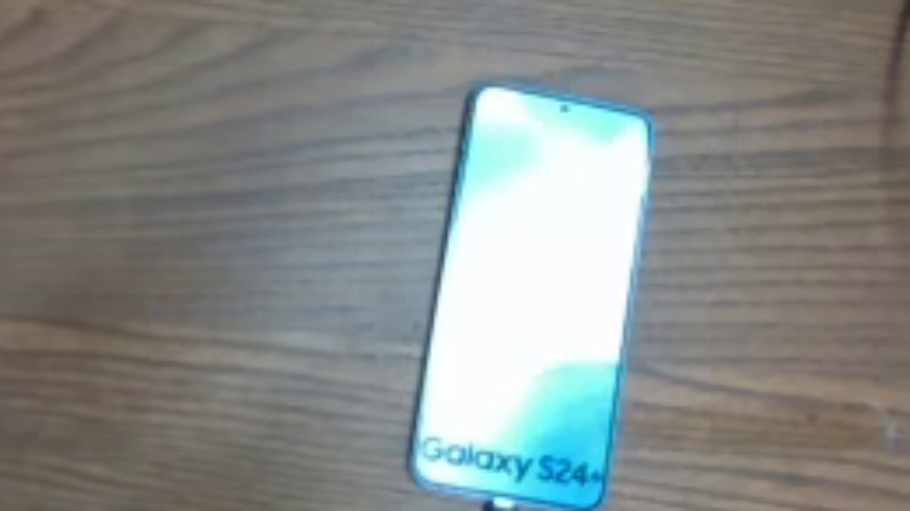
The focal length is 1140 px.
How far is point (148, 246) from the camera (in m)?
0.44
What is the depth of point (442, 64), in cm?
46.4
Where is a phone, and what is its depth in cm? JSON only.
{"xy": [519, 414], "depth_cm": 43.3}
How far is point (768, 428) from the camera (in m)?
0.45
